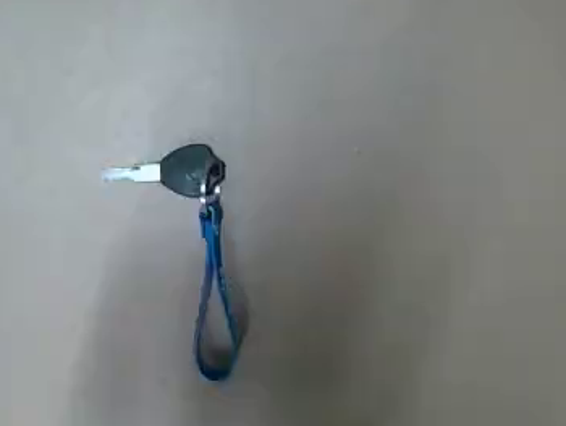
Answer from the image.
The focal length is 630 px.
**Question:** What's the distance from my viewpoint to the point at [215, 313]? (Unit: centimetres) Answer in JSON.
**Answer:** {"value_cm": 34.1}

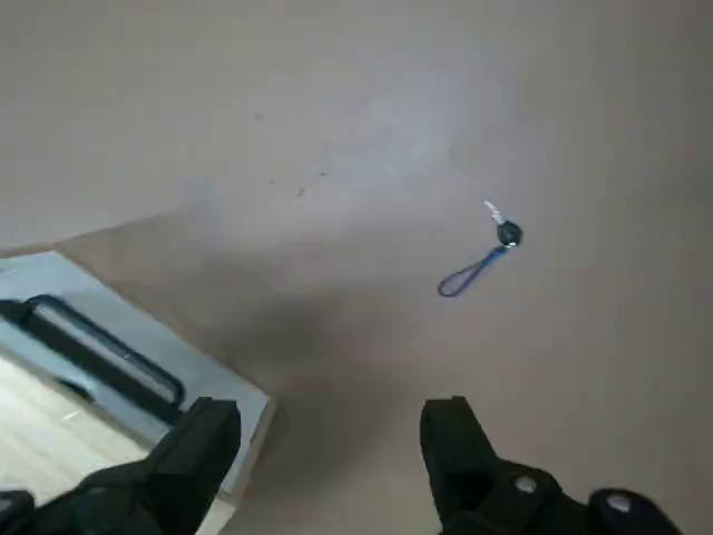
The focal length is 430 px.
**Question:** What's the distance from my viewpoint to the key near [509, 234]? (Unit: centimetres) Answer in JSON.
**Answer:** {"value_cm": 53.4}

